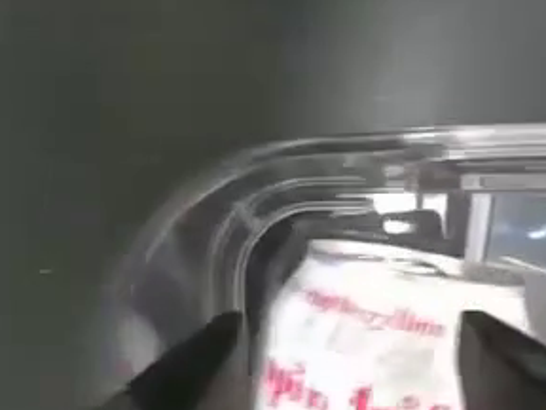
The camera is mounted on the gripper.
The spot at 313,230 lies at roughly 175 mm from the camera.
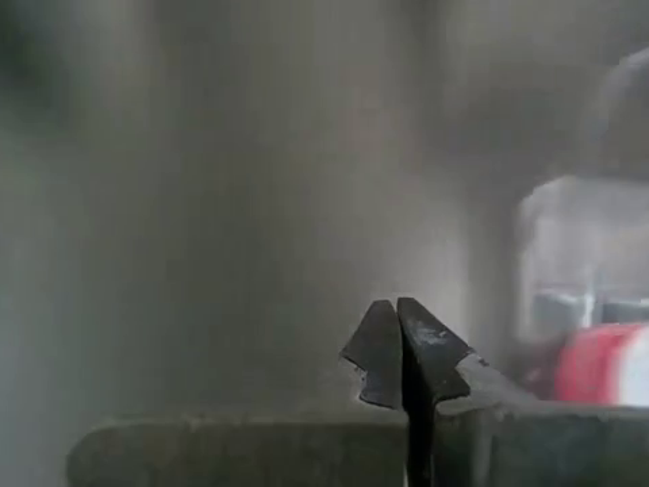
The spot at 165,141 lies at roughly 290 mm from the camera.
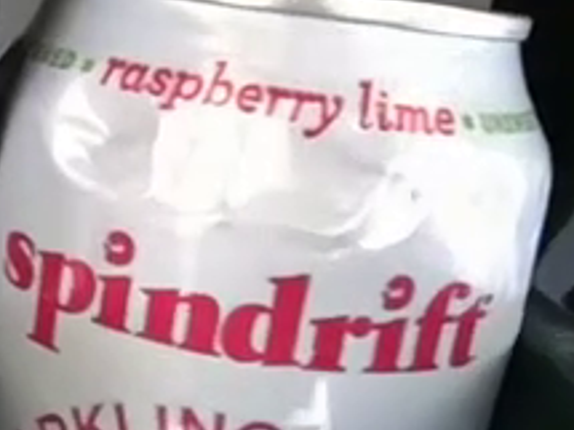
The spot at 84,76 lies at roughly 87 mm from the camera.
